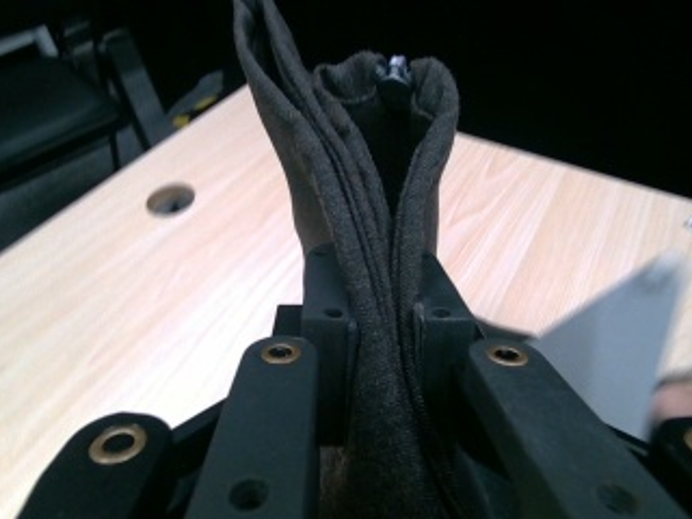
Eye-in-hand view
Give me the direct distance from the spot at (x=215, y=344) to the spot at (x=383, y=407). [inches]
Answer:
Around 11.6 inches
Depth-wise, which is further back, the spot at (x=556, y=390) or the spot at (x=215, y=344)?
Answer:
The spot at (x=215, y=344)
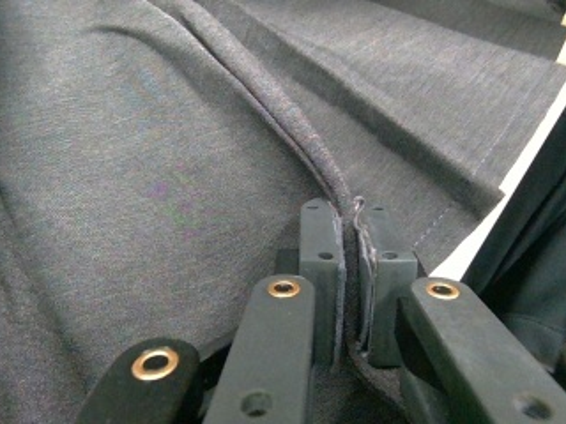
Give me the direct distance from the spot at (x=262, y=336) to the spot at (x=336, y=306). [inches]
Answer:
Around 1.1 inches
Depth-wise, which is further back, the spot at (x=290, y=267) or the spot at (x=262, y=336)?
Answer:
The spot at (x=290, y=267)
